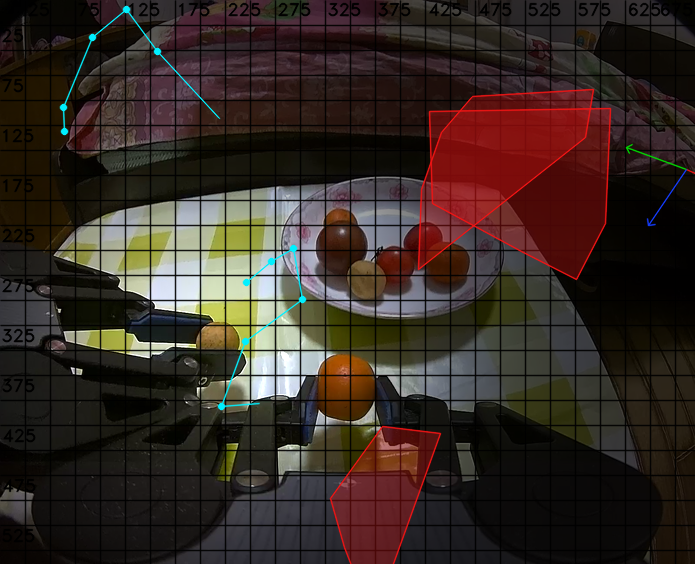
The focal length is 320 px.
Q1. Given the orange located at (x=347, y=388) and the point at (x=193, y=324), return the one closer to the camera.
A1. orange located at (x=347, y=388)

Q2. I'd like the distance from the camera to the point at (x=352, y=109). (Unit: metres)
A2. 0.312

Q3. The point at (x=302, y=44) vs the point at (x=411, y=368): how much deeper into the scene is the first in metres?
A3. 0.065

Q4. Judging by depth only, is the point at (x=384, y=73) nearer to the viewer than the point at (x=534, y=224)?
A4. Yes

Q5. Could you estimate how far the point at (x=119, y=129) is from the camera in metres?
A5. 0.293

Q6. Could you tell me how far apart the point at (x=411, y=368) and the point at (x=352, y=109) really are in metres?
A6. 0.283

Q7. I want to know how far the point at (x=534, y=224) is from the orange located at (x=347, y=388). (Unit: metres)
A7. 0.413

